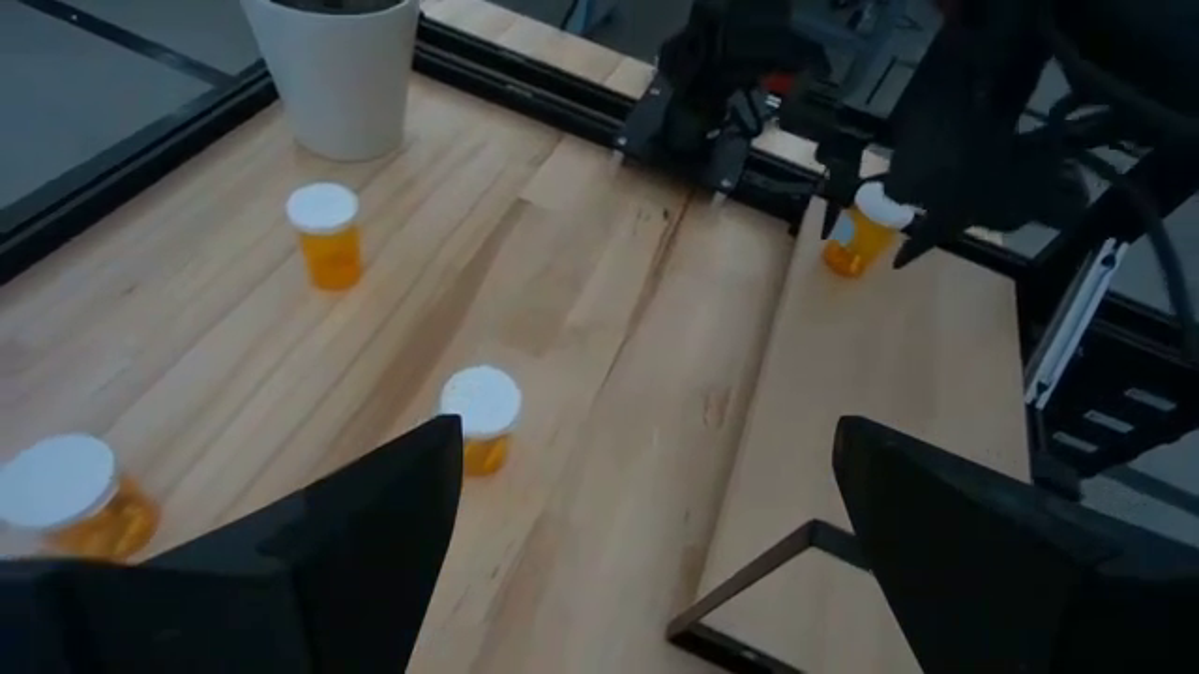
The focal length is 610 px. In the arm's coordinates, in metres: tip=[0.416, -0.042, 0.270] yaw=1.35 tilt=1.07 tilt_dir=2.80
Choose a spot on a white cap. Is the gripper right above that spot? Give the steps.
White cap: at (60, 476)
Spot straight below the gripper: below the image
Gap right in the image ≈ -0.221 m
Gap up in the image ≈ 0.075 m
Image right, in the arm's axes = (cos(yaw), sin(yaw)) = (cos(1.35), sin(1.35)) = (0.219, 0.976)
Image up, in the arm's axes = (-sin(yaw), cos(yaw)) = (-0.976, 0.219)
Move = gap right × image right + gap up × image up = -0.221 × (0.219, 0.976) + 0.075 × (-0.976, 0.219) = (-0.122, -0.199) m
Goal = tip + move = (0.416, -0.042) + (-0.122, -0.199) = (0.294, -0.241) m
Length of the move = √((-0.122)² + (-0.199)²) = 0.233 m
Lined up (within 0.02 m)? 0.233 ≥ 0.02, so no
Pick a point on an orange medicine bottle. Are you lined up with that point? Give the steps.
Orange medicine bottle: at (868, 244)
Spot straight below the gripper: below the image
Gap right in the image ≈ 0.244 m
Gap up in the image ≈ 0.318 m
Image right, in the arm's axes = (cos(yaw), sin(yaw)) = (cos(1.35), sin(1.35)) = (0.219, 0.976)
Image up, in the arm's axes = (-sin(yaw), cos(yaw)) = (-0.976, 0.219)
Move = gap right × image right + gap up × image up = 0.244 × (0.219, 0.976) + 0.318 × (-0.976, 0.219) = (-0.257, 0.308) m
Goal = tip + move = (0.416, -0.042) + (-0.257, 0.308) = (0.159, 0.266) m
Length of the move = √((-0.257)² + 0.308²) = 0.401 m
Lined up (within 0.02 m)? 0.401 ≥ 0.02, so no
